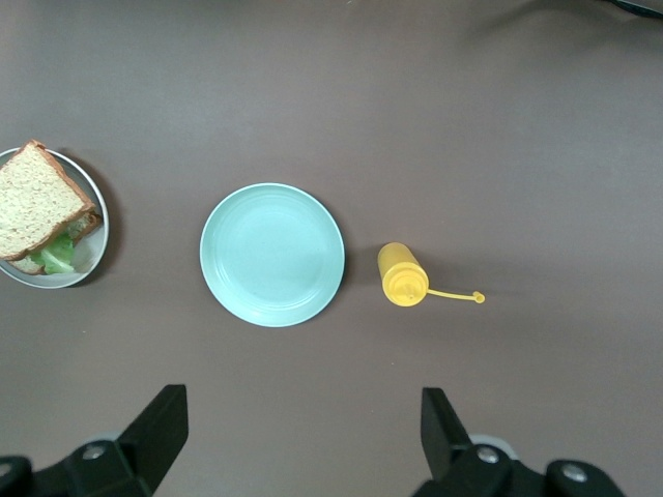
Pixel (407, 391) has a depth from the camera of 59.2 cm.
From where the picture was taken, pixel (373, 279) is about 56.3 cm away.
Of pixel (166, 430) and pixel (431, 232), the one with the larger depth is pixel (431, 232).
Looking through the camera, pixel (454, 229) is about 54.1 cm away.
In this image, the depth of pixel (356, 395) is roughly 59.9 cm.
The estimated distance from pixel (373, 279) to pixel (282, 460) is 32.9 cm.
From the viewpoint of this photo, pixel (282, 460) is 62.9 cm away.
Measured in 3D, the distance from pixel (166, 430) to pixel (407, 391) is 51.1 cm.
